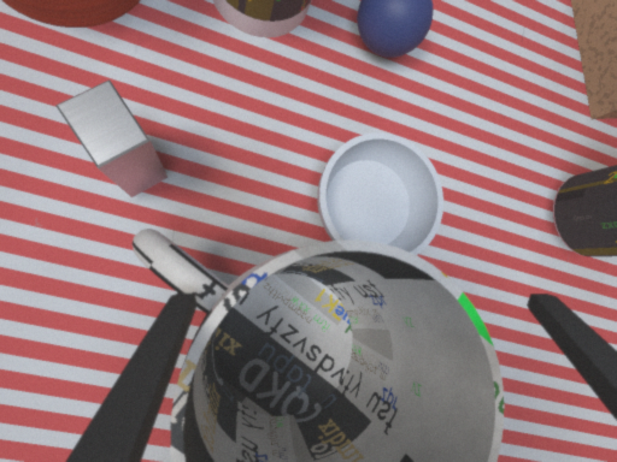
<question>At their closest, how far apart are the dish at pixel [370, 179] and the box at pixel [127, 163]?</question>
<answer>~7.1 centimeters</answer>
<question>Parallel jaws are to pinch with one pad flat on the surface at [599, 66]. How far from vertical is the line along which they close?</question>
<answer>~90°</answer>
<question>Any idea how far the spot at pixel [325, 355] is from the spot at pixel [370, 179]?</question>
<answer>~9.6 centimeters</answer>
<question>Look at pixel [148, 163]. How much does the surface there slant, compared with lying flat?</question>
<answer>~90°</answer>
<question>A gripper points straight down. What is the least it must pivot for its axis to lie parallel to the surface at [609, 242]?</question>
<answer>~0°</answer>
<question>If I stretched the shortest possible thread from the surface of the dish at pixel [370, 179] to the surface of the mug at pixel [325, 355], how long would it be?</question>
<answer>~1.0 centimeters</answer>
